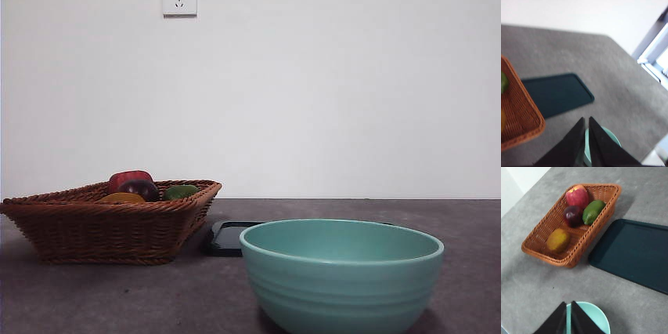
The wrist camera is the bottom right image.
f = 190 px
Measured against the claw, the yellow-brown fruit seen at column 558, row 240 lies left.
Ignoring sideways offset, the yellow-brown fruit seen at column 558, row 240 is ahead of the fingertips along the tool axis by 38.1 cm.
